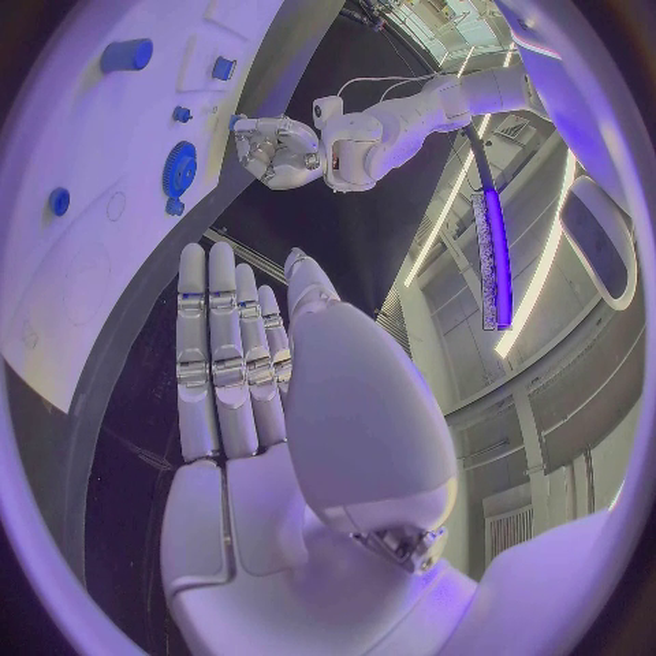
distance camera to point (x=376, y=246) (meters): 1.25
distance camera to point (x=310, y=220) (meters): 1.06
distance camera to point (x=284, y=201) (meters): 0.97
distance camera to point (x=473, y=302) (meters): 2.22
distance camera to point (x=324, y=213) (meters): 1.06
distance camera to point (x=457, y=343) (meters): 2.32
